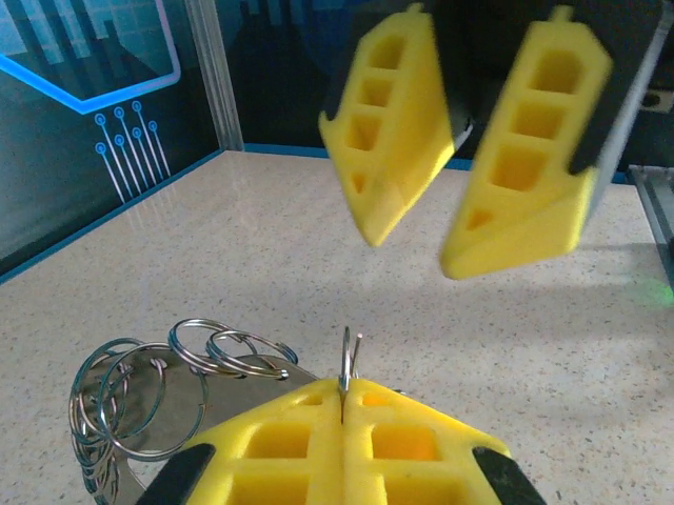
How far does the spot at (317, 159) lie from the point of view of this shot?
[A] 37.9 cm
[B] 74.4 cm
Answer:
B
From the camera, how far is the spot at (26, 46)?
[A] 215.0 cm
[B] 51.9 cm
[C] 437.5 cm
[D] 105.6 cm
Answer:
B
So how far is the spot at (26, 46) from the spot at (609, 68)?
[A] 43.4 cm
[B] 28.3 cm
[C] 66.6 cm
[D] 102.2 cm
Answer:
C
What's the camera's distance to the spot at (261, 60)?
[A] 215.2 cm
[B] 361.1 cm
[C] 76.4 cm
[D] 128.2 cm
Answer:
C
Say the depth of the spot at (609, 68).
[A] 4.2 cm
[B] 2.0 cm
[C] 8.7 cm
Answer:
C
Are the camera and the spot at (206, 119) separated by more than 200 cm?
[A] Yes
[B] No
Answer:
B
